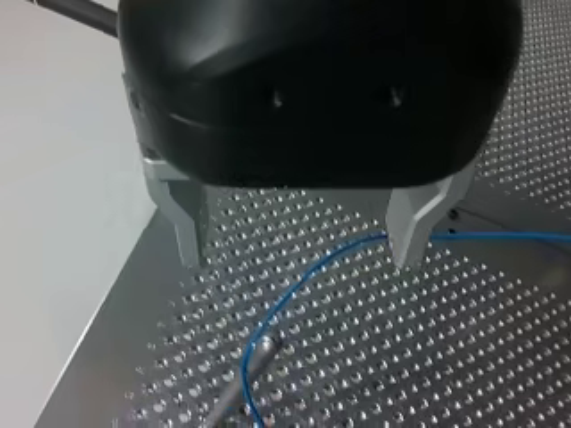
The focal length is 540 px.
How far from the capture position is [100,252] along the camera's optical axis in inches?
17.53

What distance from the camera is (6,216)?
439 mm

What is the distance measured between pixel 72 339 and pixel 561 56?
2.764ft

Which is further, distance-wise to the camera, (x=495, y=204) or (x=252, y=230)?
(x=495, y=204)

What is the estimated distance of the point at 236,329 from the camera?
0.437 metres

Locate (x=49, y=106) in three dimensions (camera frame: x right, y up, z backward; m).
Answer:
(-0.234, 0.107, -0.532)

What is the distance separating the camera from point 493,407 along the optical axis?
471mm

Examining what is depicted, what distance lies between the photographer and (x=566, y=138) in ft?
2.468

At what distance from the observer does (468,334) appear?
50.8 centimetres

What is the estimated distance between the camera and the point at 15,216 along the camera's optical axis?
1.449 ft

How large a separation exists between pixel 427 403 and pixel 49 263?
33.0cm

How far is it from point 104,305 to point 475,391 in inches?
12.64

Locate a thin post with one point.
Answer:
(257, 353)

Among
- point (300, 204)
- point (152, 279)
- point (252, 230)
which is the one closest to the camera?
point (152, 279)

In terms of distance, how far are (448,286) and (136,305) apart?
0.979 feet

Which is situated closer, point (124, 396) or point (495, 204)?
point (124, 396)

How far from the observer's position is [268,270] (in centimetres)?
48.0

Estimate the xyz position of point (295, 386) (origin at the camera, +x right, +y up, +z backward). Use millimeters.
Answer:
(8, -136, -425)

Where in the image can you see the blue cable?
(304, 277)
